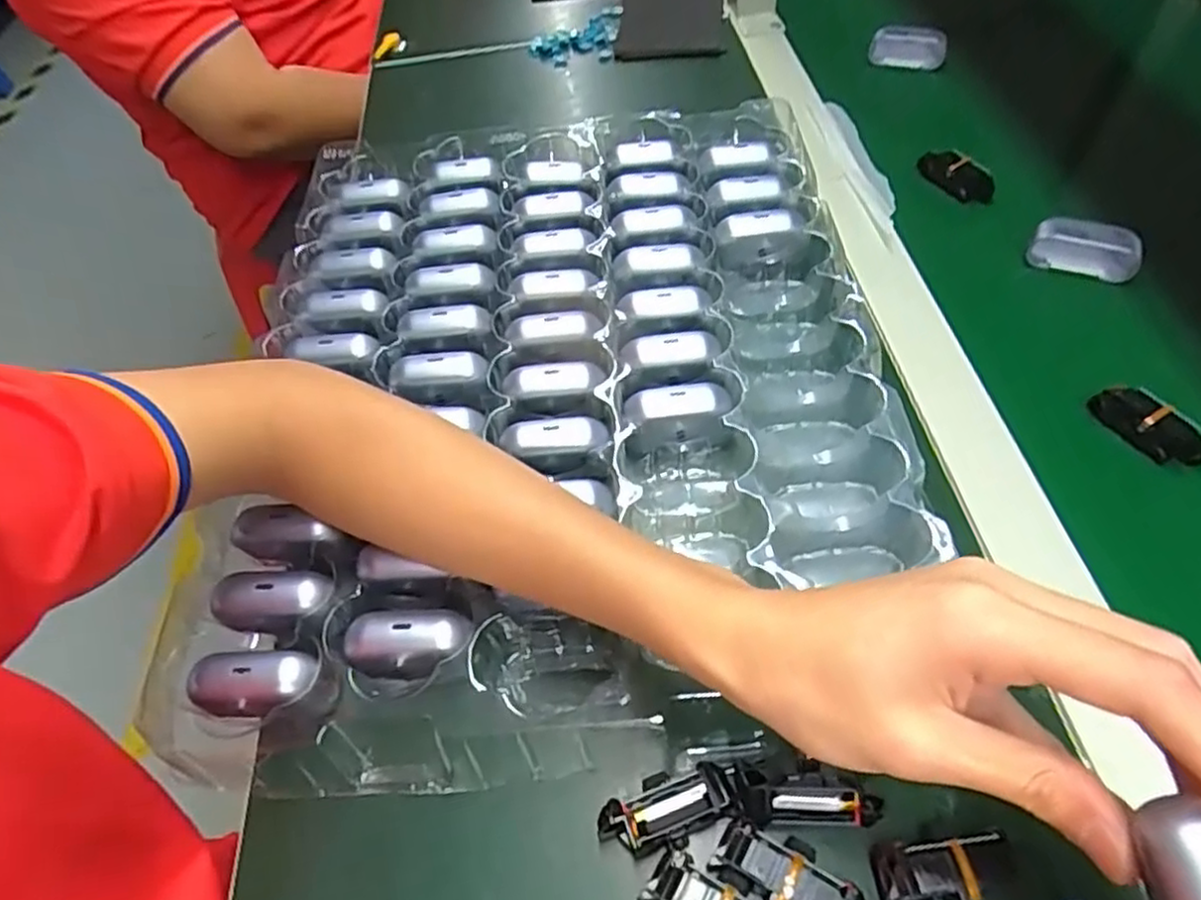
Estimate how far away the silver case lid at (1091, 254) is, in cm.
45.8
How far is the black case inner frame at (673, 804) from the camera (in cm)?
28.4
